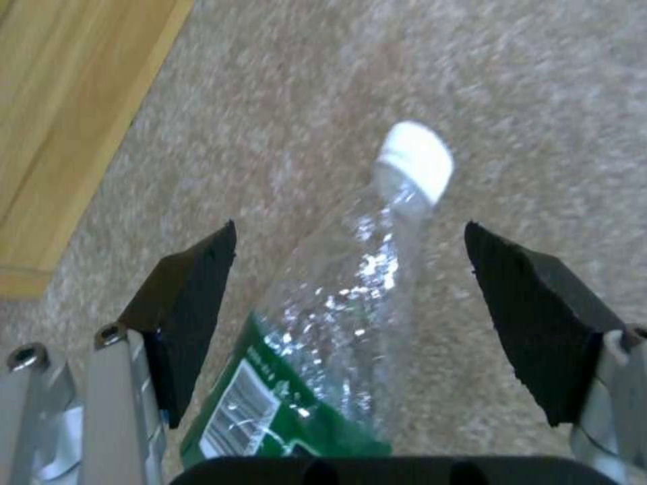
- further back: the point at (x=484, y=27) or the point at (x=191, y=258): the point at (x=484, y=27)
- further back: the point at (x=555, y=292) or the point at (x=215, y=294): the point at (x=215, y=294)
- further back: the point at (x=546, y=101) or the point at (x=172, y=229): the point at (x=172, y=229)
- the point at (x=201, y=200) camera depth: 234 mm
